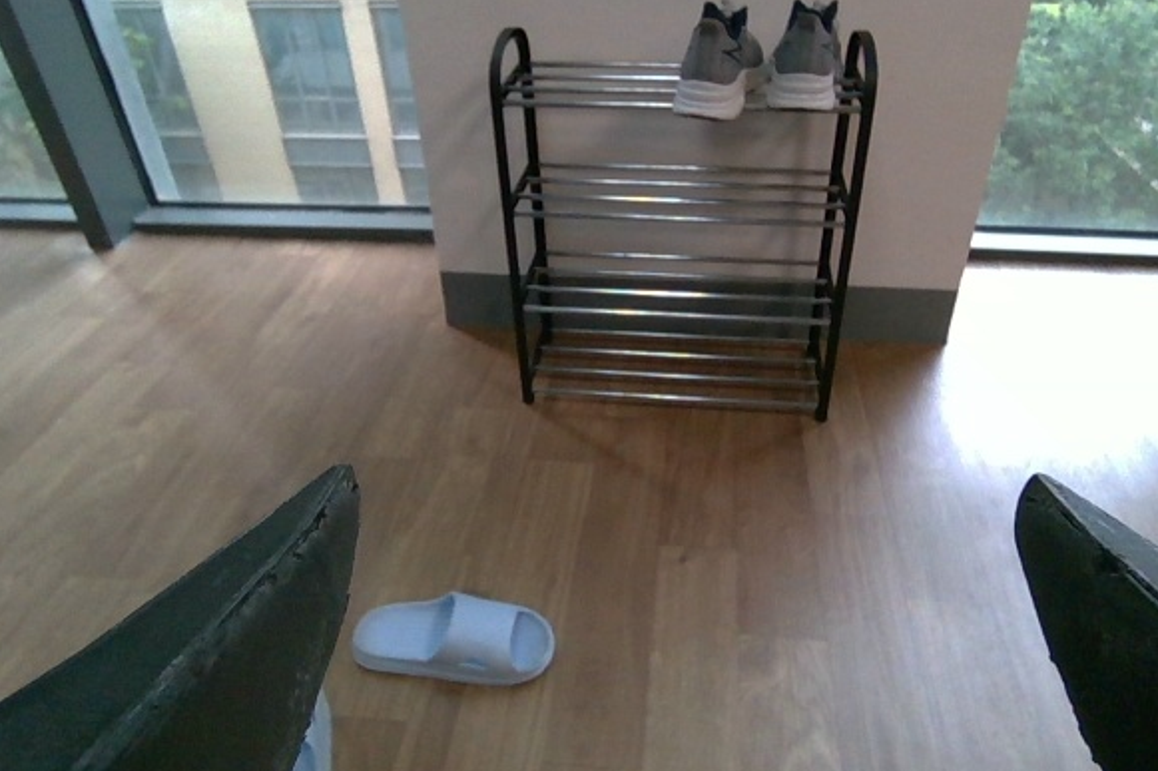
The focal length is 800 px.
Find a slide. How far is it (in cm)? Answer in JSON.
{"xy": [455, 638], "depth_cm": 83.5}
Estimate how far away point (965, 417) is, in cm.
121.6
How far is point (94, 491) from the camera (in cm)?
110.5
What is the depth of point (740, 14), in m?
0.88
